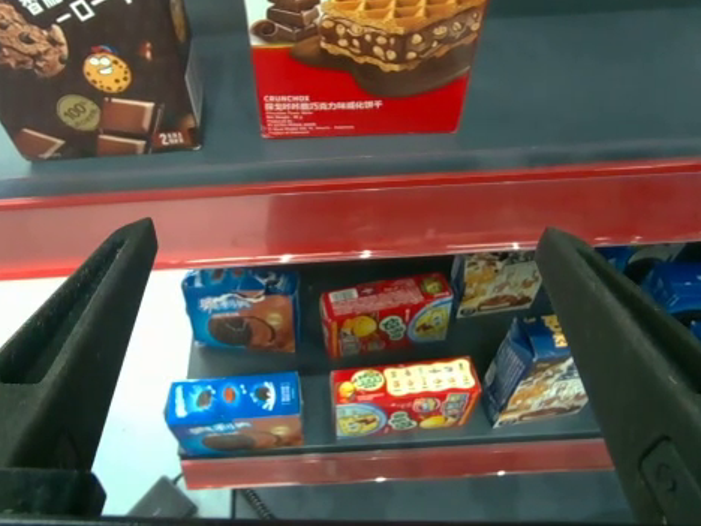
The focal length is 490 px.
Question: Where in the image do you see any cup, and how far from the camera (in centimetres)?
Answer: Not in frame.

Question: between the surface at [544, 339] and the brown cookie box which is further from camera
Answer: The surface at [544, 339].

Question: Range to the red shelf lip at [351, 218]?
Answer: 22.8 centimetres.

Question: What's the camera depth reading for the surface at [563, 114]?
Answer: 25.6 centimetres.

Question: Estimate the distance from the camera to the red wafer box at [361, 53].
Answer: 20.0 centimetres.

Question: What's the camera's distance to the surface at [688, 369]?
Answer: 9.0 centimetres.

